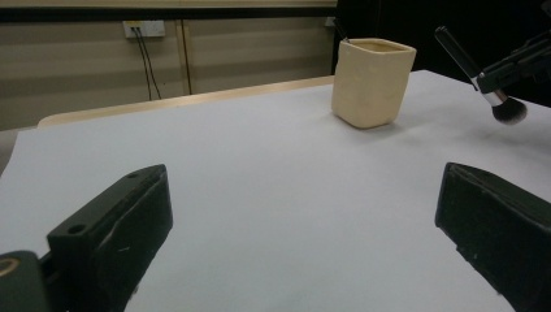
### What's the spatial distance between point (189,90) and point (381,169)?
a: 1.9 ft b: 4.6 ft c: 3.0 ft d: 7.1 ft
b: 4.6 ft

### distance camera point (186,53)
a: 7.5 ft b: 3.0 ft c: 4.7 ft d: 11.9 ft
c: 4.7 ft

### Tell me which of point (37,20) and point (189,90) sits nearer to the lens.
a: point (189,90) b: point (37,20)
b: point (37,20)

